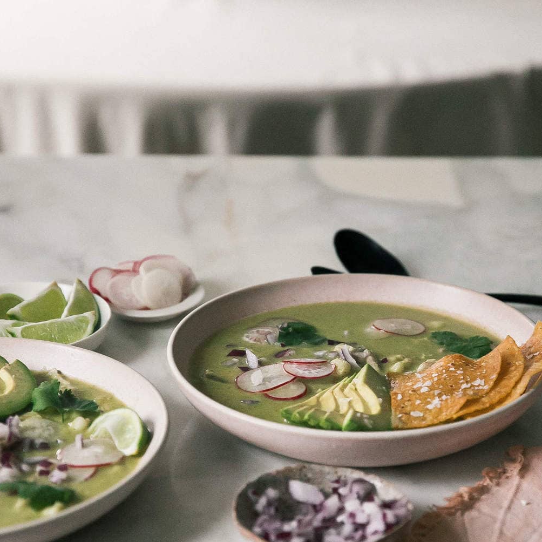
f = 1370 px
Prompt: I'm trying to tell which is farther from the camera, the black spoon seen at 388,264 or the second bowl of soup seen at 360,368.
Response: the black spoon

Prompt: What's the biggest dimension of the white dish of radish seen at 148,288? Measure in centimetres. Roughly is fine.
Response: ~7 centimeters

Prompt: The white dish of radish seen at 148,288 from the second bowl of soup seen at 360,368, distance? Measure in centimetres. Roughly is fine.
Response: ~18 centimeters

